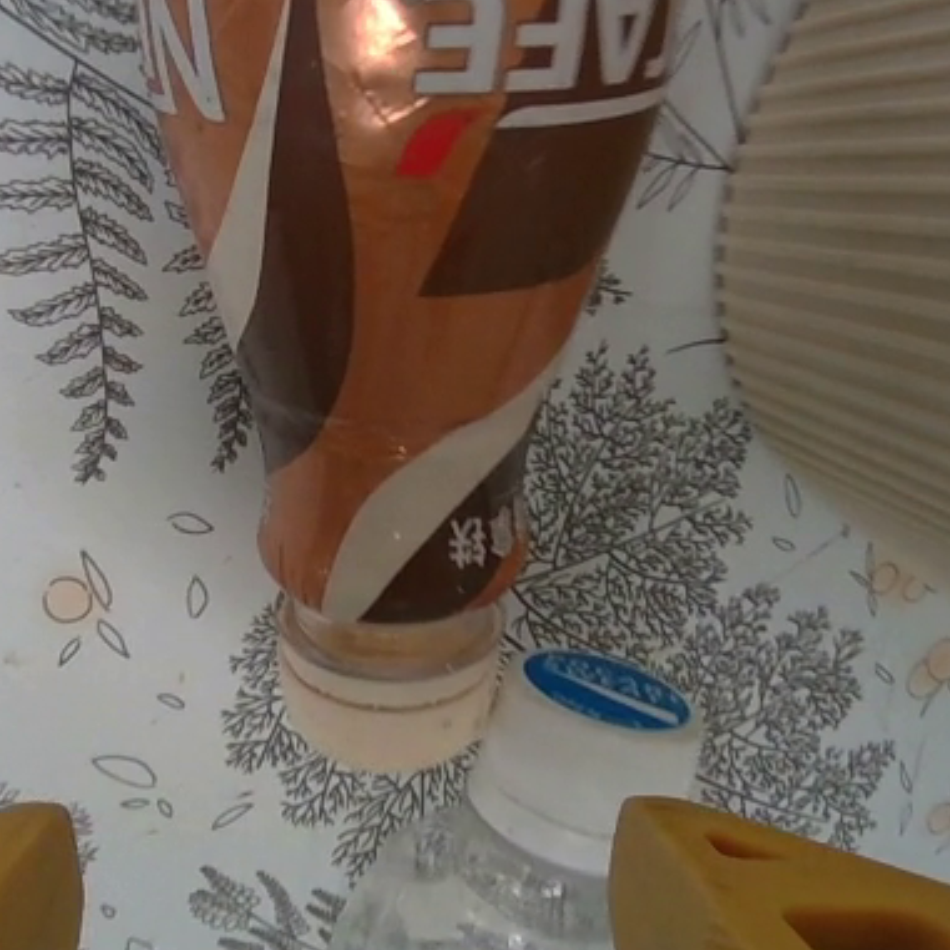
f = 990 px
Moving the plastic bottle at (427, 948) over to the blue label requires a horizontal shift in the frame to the right.
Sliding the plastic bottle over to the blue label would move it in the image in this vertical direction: up.
